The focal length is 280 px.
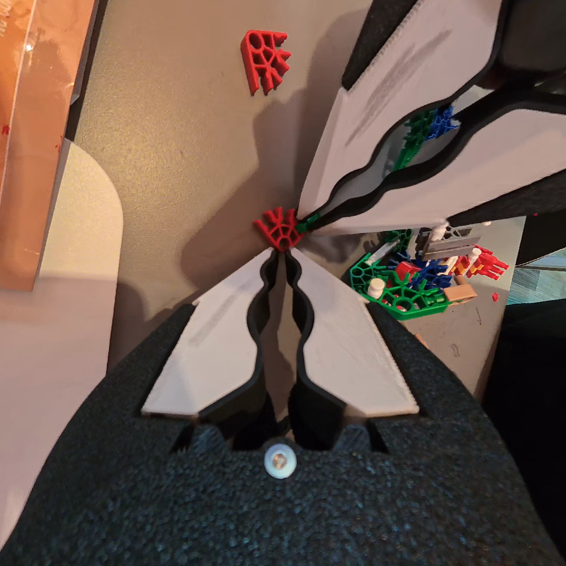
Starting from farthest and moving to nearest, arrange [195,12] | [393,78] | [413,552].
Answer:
1. [195,12]
2. [393,78]
3. [413,552]

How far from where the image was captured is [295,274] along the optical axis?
11.9cm

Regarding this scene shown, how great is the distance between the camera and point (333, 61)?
157 mm

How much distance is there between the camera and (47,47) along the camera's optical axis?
8.4 centimetres

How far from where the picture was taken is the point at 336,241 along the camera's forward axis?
0.18 meters

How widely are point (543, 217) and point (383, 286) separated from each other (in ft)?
3.17

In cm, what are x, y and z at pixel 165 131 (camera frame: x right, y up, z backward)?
(-5.0, 6.5, -11.9)

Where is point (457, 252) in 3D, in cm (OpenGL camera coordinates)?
(9.7, 1.7, -15.6)

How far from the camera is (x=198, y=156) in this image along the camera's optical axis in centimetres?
12.8

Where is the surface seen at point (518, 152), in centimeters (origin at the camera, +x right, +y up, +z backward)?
(7.0, 3.9, -8.3)

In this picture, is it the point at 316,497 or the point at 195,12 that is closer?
the point at 316,497

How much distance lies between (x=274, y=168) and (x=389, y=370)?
0.381 ft

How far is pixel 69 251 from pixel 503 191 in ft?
0.51

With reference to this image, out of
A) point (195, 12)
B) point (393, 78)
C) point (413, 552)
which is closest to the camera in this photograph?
point (413, 552)

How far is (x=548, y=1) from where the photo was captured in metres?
0.07

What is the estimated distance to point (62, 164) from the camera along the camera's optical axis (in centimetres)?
10.1

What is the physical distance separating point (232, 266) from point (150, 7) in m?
0.11

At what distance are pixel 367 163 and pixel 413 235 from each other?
0.13m

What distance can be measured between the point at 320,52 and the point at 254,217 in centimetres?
9.9

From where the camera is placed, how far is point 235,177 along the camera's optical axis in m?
0.14

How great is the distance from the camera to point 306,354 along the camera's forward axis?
0.253 ft

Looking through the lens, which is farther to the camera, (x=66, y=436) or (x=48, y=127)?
(x=48, y=127)
